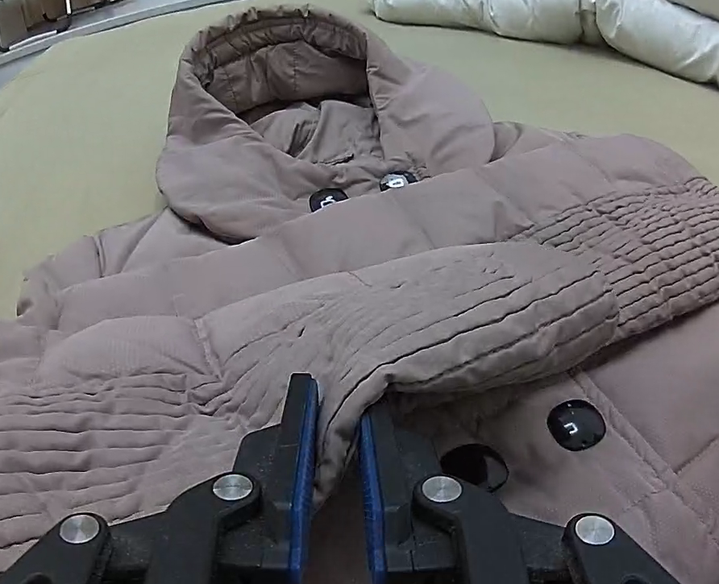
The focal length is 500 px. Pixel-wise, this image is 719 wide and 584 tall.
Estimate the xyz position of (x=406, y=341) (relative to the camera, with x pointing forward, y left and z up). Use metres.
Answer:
(0.122, -0.012, -0.012)

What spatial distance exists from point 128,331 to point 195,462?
5.8cm

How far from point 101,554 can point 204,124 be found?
0.921ft

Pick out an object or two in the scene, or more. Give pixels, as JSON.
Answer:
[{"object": "mauve hooded puffer coat", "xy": [433, 247]}, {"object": "olive bed sheet", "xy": [46, 134]}]

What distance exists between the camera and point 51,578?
5.1 cm

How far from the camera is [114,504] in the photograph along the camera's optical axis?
111 millimetres

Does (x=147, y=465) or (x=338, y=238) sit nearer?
(x=147, y=465)

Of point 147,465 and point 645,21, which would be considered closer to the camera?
point 147,465

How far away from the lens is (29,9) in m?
2.013

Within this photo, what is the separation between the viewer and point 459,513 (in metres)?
0.070

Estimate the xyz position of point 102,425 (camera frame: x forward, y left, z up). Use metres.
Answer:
(0.129, 0.075, -0.040)

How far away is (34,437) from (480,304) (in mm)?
135

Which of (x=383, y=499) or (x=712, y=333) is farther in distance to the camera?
(x=712, y=333)

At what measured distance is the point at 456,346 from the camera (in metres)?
0.121

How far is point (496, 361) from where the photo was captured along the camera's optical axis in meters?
0.126

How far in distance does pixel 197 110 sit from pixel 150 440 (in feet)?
0.759

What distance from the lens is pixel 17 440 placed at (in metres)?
0.119

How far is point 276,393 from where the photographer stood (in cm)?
13.0
